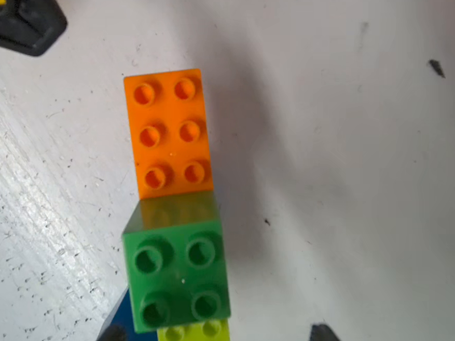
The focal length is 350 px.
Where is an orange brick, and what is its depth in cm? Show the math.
Position in the image: (166, 109)
Edges: (131, 138), (206, 129)
Apparent span = sqrt((206 - 131)**2 + (138 - 129)**2) = 76 px
Actual span ~ 3.0 cm
Depth = focal length * actual span / apparent span = 350 * 3.0 / 76 = 13.8 cm
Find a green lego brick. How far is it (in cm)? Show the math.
Position in the image: (173, 234)
Edges: (127, 267), (223, 255)
Apparent span = sqrt((223 - 127)**2 + (267 - 255)**2) = 97 px
Actual span ~ 3.0 cm
Depth = focal length * actual span / apparent span = 350 * 3.0 / 97 = 10.8 cm
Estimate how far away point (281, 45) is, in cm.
20.1
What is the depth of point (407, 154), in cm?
21.3
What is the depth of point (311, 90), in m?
0.205
